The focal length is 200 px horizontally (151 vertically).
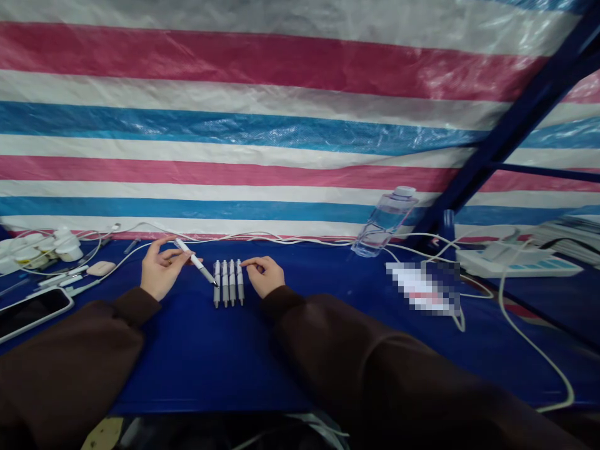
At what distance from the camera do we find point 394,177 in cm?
58.9

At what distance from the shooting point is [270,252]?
21.61 inches

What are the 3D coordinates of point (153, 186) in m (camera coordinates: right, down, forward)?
(-0.364, -0.131, 0.414)

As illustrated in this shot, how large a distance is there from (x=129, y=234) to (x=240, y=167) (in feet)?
1.285

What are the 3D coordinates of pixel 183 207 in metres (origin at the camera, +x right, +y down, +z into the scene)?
(-0.317, -0.065, 0.481)

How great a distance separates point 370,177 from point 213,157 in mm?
395

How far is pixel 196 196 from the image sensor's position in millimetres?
468

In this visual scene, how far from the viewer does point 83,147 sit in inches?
12.14

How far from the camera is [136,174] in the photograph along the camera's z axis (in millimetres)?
381

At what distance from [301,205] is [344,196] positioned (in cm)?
11.2

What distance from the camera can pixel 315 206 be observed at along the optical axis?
1.971 feet

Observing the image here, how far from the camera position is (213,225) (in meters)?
0.526

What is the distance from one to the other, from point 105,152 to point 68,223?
1.038 ft

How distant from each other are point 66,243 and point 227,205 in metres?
0.394

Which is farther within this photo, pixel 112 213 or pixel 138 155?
pixel 112 213

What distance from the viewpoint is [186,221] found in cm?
49.6

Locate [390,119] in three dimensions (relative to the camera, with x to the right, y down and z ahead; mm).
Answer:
(168, -280, 469)

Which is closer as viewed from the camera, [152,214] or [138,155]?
[138,155]

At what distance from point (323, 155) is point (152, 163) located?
0.395 meters

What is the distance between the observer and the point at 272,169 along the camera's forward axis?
0.491 metres

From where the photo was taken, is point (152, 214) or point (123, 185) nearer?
point (123, 185)
